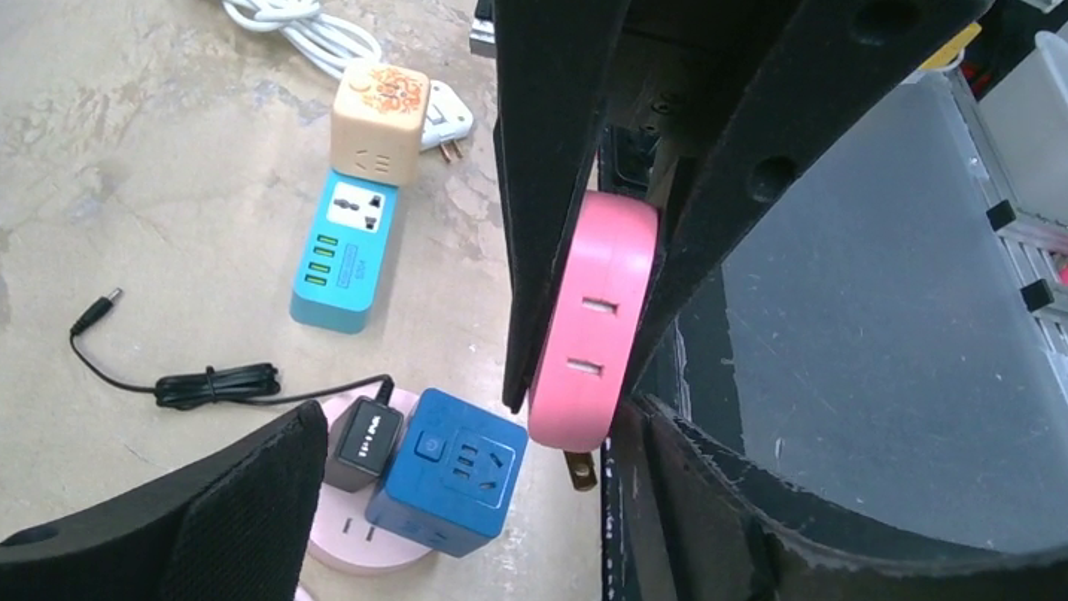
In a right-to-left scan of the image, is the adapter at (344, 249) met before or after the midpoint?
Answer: after
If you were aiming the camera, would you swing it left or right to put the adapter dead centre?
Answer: left
